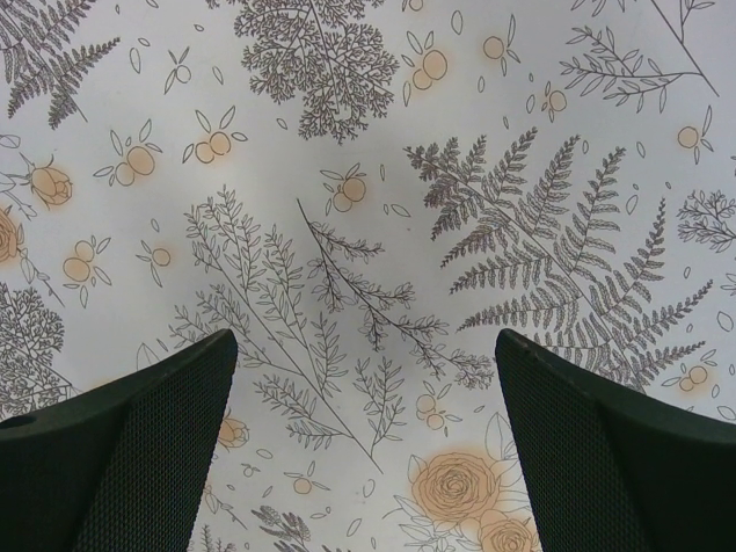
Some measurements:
**Question:** I'd like the distance from the camera to the floral cloth at column 369, row 230.
(a) 0.397 m (b) 0.200 m (c) 0.790 m
**Answer:** b

**Question:** What's the range from the camera to point column 547, row 215?
(a) 0.194 m (b) 0.303 m (c) 0.473 m
**Answer:** a

**Question:** What distance is point column 194, row 118 from the camera at?
(a) 0.194 m (b) 0.301 m
**Answer:** a

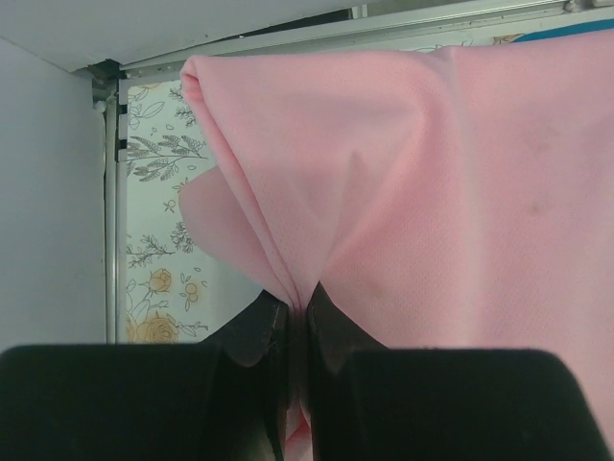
**Question:** I'd like the distance from the camera to the pink cloth at column 432, row 182.
(a) 0.186 m (b) 0.105 m
**Answer:** a

**Question:** What's the range from the camera to point column 263, row 46?
(a) 0.274 m (b) 0.166 m
**Answer:** a

**Question:** What distance is point column 46, row 287 from the camera at?
(a) 0.275 m (b) 0.176 m
**Answer:** a

